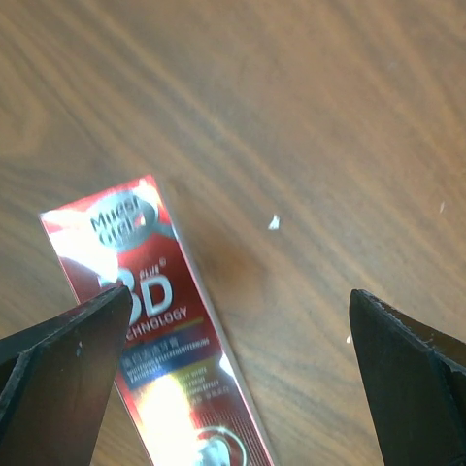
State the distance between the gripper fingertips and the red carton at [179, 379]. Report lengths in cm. 6.6 cm from the fingertips.
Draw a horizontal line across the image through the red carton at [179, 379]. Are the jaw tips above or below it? The jaw tips appear above the red carton at [179, 379] in the image.
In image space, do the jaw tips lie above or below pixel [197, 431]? In the picture, the jaw tips are above pixel [197, 431].
